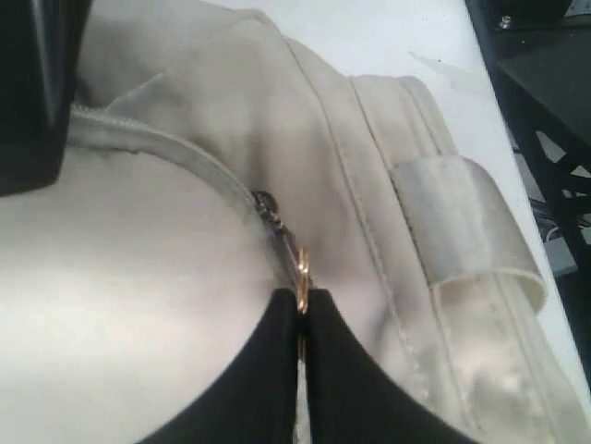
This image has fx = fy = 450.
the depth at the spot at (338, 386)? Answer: About 0.074 meters.
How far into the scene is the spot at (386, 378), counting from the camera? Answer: I'd estimate 0.076 meters.
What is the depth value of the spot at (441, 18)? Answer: Maybe 0.356 meters.
